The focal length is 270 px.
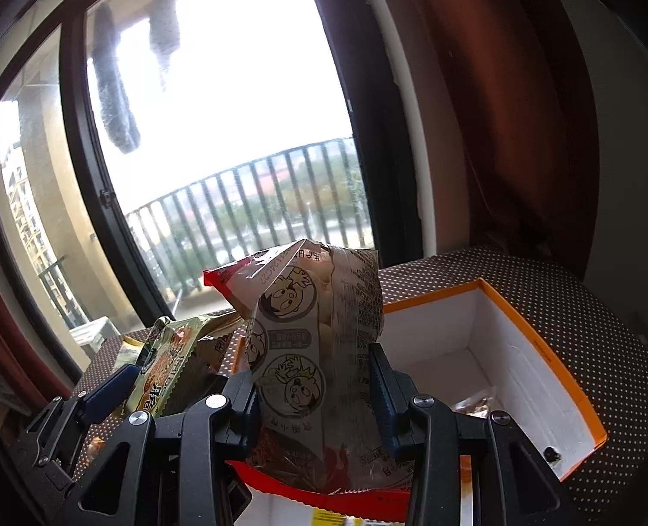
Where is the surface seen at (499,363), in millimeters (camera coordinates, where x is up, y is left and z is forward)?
(-110, -203, 244)

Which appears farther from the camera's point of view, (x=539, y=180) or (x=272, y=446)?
(x=539, y=180)

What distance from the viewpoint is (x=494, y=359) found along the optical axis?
0.835ft

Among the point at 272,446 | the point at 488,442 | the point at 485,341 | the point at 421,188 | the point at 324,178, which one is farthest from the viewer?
the point at 324,178

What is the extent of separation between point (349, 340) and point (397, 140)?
56.8cm

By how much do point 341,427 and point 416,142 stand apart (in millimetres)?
577

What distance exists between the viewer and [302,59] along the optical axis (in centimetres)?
50.6

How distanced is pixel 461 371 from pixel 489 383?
4.0cm

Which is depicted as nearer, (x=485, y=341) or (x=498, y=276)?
(x=485, y=341)

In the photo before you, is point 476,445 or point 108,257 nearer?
point 476,445

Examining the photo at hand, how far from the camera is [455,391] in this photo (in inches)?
10.19

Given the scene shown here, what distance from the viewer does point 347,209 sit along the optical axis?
2.285ft

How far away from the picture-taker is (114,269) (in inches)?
23.90

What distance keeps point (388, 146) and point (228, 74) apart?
0.425 m

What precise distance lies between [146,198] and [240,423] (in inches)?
29.52

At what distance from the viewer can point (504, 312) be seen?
22.9cm

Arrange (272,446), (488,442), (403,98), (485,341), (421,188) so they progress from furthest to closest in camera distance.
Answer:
(421,188), (403,98), (485,341), (272,446), (488,442)

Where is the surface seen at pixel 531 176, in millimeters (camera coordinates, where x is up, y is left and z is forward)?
(167, -374, 360)

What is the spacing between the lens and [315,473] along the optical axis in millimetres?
76

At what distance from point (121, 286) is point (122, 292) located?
1.973 metres

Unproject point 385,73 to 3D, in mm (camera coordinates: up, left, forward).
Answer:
(421, -133, 472)

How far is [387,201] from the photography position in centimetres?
64.3

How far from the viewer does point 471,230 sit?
1.853 ft
